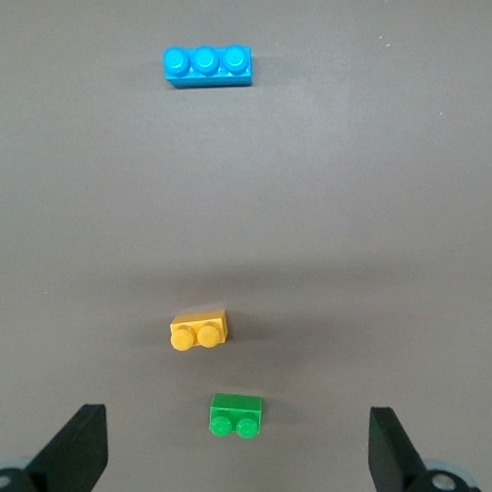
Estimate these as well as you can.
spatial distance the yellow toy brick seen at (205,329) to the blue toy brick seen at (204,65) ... 290 mm
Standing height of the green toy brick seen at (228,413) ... 51 mm
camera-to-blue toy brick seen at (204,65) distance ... 463 mm
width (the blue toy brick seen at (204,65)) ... 43 mm
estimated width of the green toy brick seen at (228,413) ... 41 mm
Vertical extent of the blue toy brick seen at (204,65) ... 54 mm
